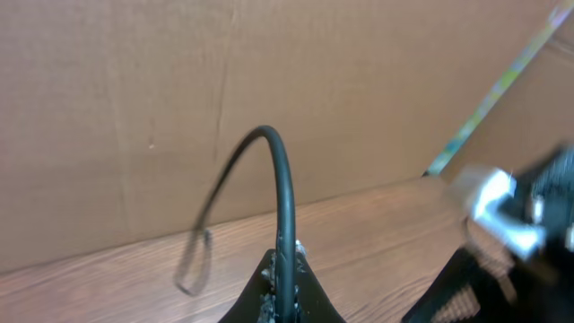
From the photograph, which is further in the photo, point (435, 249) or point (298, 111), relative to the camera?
point (435, 249)

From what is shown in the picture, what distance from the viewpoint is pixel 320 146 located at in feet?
1.972

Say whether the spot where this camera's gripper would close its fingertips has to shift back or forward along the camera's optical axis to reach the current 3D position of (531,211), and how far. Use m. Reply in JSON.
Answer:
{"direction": "forward", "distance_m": 0.041}

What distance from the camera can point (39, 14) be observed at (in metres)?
0.278

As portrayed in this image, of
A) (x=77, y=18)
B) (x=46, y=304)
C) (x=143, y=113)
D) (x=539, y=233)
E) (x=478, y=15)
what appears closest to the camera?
(x=539, y=233)

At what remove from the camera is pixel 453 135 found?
0.823 m

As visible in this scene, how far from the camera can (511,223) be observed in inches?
5.44

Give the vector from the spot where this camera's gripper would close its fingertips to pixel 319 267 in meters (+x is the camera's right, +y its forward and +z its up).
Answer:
(0.066, 0.502, -0.183)

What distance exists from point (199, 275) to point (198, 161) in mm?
212

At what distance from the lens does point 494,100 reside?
0.774 meters

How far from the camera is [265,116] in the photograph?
485 millimetres

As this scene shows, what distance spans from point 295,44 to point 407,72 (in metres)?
0.262

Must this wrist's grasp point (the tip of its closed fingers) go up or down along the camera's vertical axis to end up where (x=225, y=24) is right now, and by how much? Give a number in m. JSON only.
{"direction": "up", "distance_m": 0.203}

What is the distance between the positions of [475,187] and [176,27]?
33.9 centimetres

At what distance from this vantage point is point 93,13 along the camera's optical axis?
0.295 m

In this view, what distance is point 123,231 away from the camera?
1.689 ft

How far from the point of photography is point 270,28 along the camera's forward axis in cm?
38.6

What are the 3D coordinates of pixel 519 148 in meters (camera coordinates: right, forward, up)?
(0.595, 0.741, 0.034)

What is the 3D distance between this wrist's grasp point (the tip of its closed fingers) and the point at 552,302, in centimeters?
14.3

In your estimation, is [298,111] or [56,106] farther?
[298,111]

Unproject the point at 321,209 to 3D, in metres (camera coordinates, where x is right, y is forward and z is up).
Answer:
(0.082, 0.719, -0.117)

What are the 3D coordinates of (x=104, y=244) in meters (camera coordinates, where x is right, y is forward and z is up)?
(-0.329, 0.517, -0.148)

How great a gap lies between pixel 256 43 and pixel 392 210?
577 millimetres

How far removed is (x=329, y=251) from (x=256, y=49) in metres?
0.438

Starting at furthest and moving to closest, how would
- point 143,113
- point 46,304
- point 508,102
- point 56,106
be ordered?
point 508,102
point 46,304
point 143,113
point 56,106

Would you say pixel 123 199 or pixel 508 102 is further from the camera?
pixel 508 102

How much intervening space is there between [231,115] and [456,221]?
2.284ft
